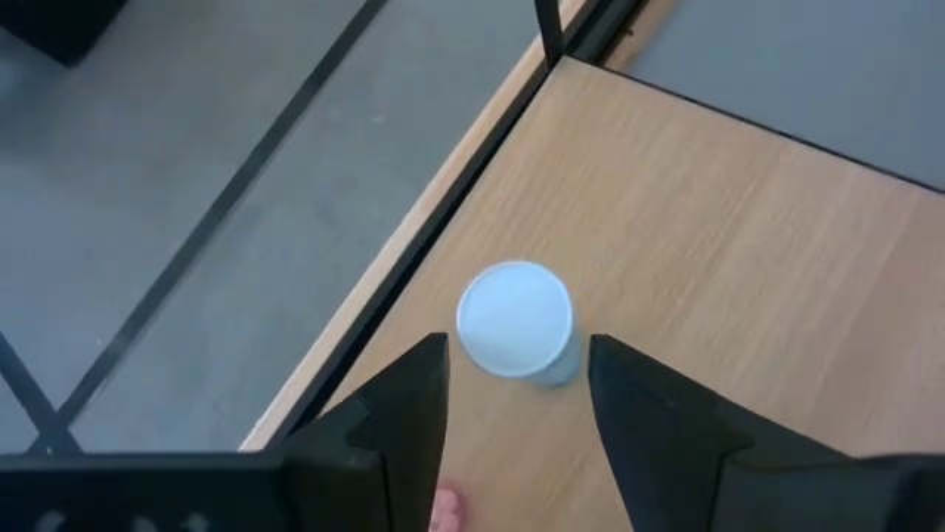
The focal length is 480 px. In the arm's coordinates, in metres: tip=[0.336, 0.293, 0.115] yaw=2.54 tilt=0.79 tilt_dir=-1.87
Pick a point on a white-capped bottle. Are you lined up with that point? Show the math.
White-capped bottle: pixel (516, 321)
Spot straight below the gripper: (520, 353)
Offset right in the picture ≈ 0.000 m
Offset up in the picture ≈ 0.005 m
Picture right, in the arm's axes = (cos(yaw), sin(yaw)) = (cos(2.54), sin(2.54)) = (-0.824, 0.566)
Picture up, in the arm's axes = (-sin(yaw), cos(yaw)) = (-0.566, -0.824)
Move = offset right · picture right + offset up · picture up = 0.000 · (-0.824, 0.566) + 0.005 · (-0.566, -0.824) = (-0.003, -0.004) m
New position = tip + move = (0.336, 0.293) + (-0.003, -0.004) = (0.333, 0.289) m
Distance to move = √((-0.003)² + (-0.004)²) = 0.005 m
Lined up (within 0.02 m)? 0.005 < 0.02, so yes
